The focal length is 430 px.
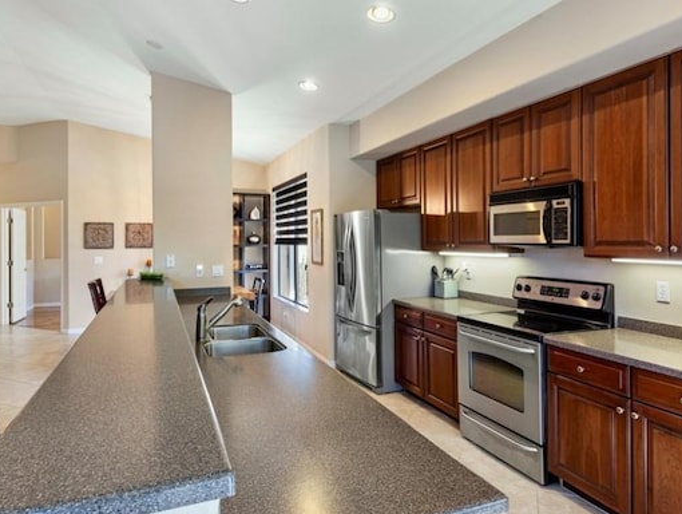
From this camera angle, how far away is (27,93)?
16.2ft

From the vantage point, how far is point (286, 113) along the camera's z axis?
440 centimetres

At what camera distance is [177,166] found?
151 inches

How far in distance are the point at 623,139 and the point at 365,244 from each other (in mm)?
2165

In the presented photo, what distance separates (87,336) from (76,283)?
5.71 meters

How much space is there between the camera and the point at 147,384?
1035 millimetres

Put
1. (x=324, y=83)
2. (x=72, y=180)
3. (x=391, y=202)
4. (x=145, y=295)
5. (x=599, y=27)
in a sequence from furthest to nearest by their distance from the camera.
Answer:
(x=72, y=180) → (x=391, y=202) → (x=324, y=83) → (x=145, y=295) → (x=599, y=27)

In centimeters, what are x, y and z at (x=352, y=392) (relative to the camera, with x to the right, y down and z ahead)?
(4, 49, 160)

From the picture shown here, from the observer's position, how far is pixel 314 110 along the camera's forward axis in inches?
167

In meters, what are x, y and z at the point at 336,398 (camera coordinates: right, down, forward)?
(-0.02, 0.49, 1.54)

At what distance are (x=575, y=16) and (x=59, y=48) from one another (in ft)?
13.1

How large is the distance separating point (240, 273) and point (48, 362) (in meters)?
3.13

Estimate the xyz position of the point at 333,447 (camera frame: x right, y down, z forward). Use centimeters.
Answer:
(-2, 51, 119)

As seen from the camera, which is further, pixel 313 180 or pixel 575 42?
pixel 313 180

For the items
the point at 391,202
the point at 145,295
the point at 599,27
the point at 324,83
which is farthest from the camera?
the point at 391,202

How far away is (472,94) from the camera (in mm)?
2985

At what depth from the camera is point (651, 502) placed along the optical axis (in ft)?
6.95

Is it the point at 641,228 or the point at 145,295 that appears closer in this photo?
the point at 641,228

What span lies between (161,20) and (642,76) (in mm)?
2893

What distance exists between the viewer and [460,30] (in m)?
2.63

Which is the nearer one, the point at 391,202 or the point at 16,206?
the point at 391,202

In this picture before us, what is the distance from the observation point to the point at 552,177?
2.81 m

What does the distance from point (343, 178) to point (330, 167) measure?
18cm
